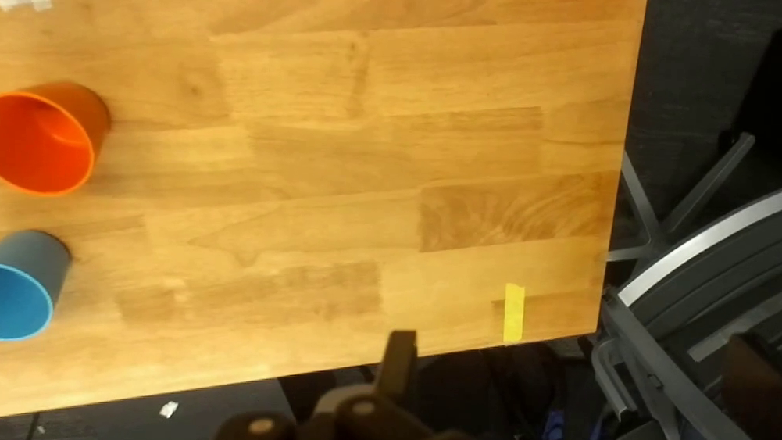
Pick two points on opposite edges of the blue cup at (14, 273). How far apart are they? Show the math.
True size: about 9.5 cm
Edges: (14, 233), (14, 340)
Size in pixels = 340 - 233 = 107 px
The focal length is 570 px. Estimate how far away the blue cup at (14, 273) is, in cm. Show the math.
Distance = focal length * true size / size in pixels = 570 * 9.5 / 107 = 50.6 cm
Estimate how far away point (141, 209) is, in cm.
54.3
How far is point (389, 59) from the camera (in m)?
0.519
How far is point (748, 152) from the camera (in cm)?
143.1
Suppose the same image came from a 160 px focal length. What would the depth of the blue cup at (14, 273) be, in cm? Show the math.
Distance = focal length * true size / size in pixels = 160 * 9.5 / 107 = 14.2 cm
